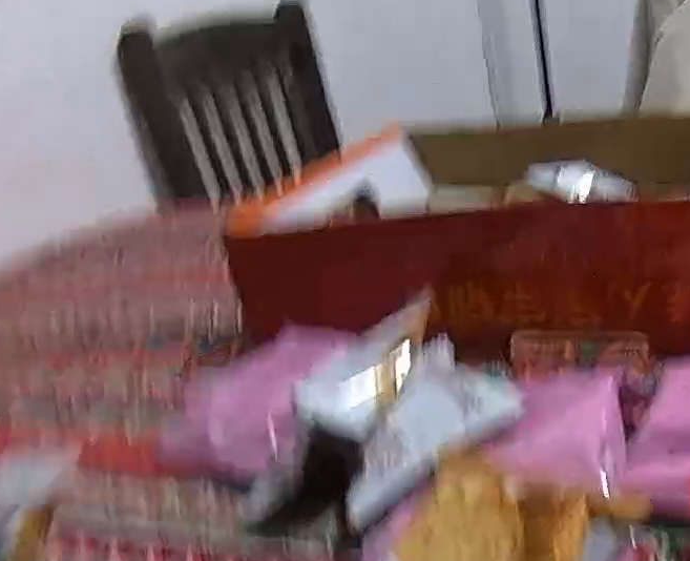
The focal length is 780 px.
> How do point [317, 24] and point [139, 424] compare, which is closer to the camera?
Options: point [139, 424] | point [317, 24]
point [139, 424]
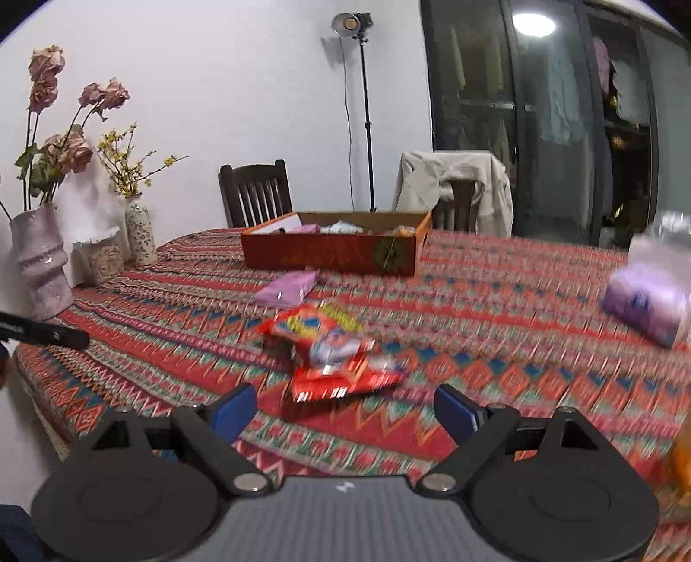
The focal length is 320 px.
> How do point [449, 336] and point [557, 368] compare, which is closer to the camera?
Options: point [449, 336] | point [557, 368]
point [557, 368]
